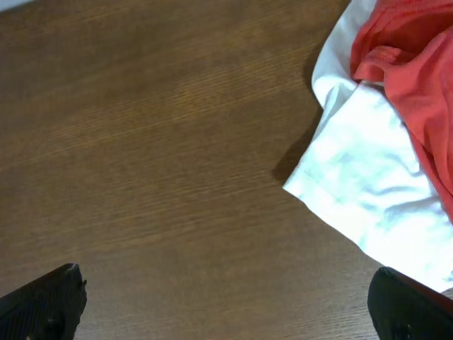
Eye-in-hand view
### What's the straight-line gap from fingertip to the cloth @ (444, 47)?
~8.6 inches

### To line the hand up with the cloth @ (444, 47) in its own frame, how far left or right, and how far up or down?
5.8 inches right and 2.4 inches up

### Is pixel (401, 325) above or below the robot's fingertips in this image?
below

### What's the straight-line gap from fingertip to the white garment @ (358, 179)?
~6.9 inches

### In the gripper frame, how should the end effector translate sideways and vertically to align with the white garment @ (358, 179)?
3.9 inches right and 1.3 inches down

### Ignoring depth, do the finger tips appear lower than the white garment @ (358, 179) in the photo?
yes

